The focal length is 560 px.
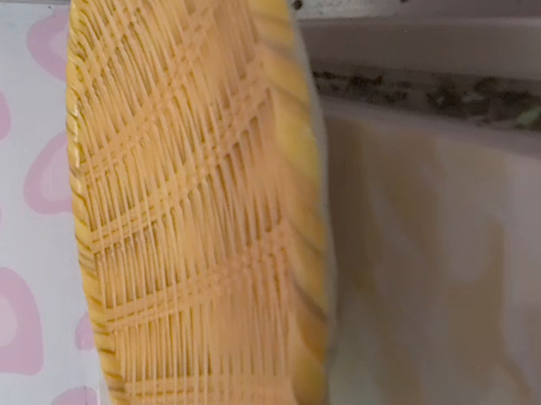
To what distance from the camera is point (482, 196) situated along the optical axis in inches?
3.39

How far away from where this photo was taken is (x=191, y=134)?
0.143 meters

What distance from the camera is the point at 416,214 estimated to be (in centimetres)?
9.8

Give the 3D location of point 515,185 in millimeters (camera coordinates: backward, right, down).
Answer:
(-81, 35, -3)

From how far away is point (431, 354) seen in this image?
99mm

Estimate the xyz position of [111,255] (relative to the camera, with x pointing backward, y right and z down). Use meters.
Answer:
(-0.213, -0.061, 0.018)

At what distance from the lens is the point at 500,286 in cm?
8.6

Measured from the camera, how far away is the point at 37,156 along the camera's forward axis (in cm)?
33.2

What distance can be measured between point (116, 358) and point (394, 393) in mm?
136

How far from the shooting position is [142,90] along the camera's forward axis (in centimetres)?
16.5

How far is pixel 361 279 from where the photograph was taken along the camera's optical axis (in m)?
0.113

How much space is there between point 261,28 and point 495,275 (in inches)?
2.03

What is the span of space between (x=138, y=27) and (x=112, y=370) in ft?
0.398

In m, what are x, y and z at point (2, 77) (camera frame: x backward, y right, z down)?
(-0.312, -0.154, -0.068)

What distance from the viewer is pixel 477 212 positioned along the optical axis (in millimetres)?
87
